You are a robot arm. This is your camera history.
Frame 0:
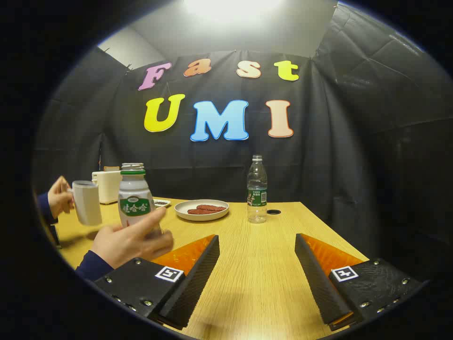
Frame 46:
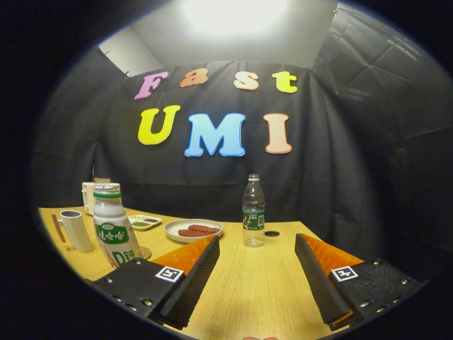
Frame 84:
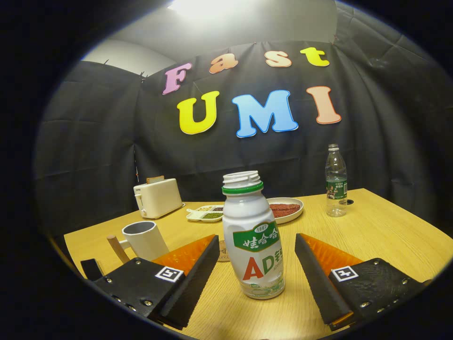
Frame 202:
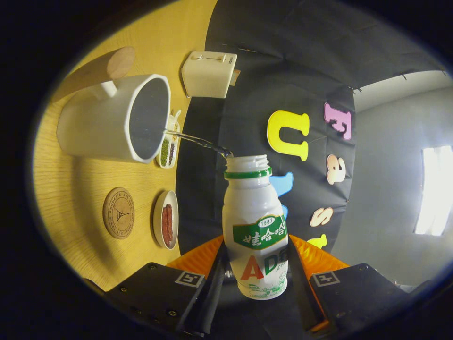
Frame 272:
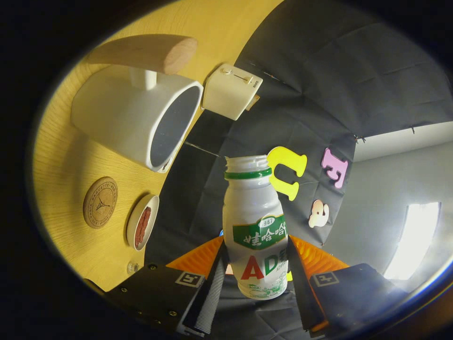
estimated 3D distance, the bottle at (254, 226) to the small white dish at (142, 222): 36.6 cm.
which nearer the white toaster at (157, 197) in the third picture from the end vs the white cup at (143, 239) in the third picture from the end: The white cup.
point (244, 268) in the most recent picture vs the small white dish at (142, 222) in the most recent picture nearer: Point (244, 268) in the most recent picture.
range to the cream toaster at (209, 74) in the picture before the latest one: 41.4 cm.
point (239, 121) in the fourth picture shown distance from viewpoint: 84.8 cm.
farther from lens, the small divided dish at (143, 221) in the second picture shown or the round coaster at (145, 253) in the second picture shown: The small divided dish.
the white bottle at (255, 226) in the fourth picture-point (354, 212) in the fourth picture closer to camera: The white bottle at (255, 226) in the fourth picture.
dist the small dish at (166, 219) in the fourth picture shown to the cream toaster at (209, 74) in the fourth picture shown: 51.9 cm.
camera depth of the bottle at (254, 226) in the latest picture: 9.9 cm.
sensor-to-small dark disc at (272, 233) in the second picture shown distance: 48.8 cm.
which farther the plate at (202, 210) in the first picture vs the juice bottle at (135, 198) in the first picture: The plate.
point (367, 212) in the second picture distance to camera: 43.3 cm.
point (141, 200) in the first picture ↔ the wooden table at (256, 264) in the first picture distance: 21.8 cm.
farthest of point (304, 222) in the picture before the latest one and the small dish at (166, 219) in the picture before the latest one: Point (304, 222) in the picture before the latest one.
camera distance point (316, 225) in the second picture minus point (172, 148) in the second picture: -21.1 cm.
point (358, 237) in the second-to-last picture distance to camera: 135.5 cm.
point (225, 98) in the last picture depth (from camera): 49.7 cm.
